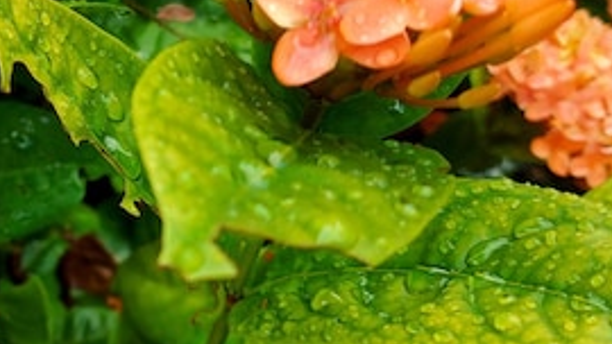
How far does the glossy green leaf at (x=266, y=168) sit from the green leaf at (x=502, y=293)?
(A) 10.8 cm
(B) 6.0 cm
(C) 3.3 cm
B
